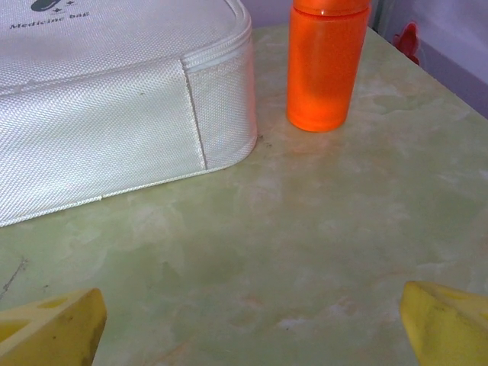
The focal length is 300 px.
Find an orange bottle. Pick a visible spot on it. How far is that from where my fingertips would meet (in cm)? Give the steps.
Where the fingertips would meet: at (251, 299), depth: about 9.3 cm
Orange bottle: at (328, 28), depth: about 18.4 cm
Forward = object depth - fingertip depth = 18.4 - 9.3 = 9.1 cm
Right of the fingertips: about 4.9 cm
Down from the fingertips: about -13.3 cm
Total distance = sqrt(forward^2 + right^2 + down^2) = sqrt(9.1^2 + 4.9^2 + (-13.3)^2) = 16.8 cm
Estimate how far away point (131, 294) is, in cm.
16.5
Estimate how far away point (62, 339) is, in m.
0.075
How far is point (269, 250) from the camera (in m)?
0.178
